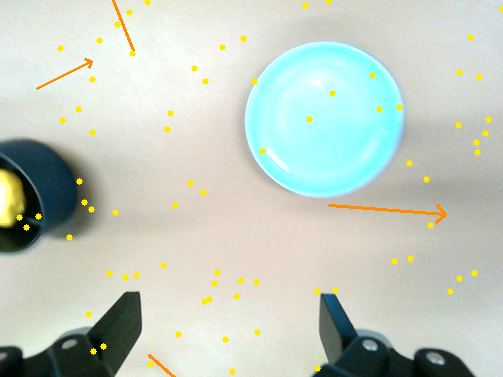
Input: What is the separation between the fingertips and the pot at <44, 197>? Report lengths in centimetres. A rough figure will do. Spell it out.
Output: forty centimetres
